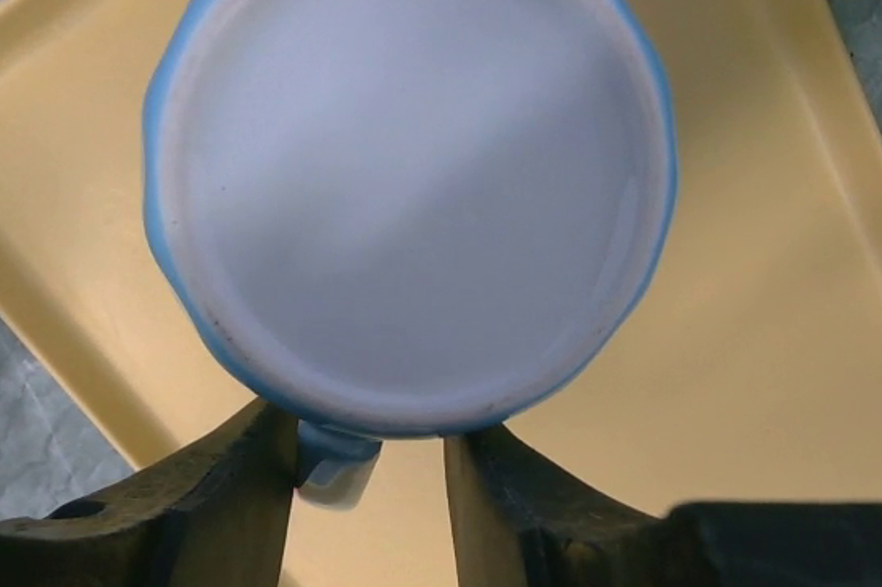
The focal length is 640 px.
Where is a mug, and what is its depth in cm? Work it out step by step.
Location: (410, 178)
Edges: (145, 210), (673, 210)
Size in pixels = 673 - 145 = 528 px
Real size ~ 7.4 cm
Distance from the camera = focal length * real size / size in pixels = 640 * 7.4 / 528 = 9.0 cm
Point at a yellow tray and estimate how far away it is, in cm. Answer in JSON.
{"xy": [705, 387], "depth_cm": 19.5}
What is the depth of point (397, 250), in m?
0.09
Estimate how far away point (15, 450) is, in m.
0.19
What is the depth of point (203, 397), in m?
0.19
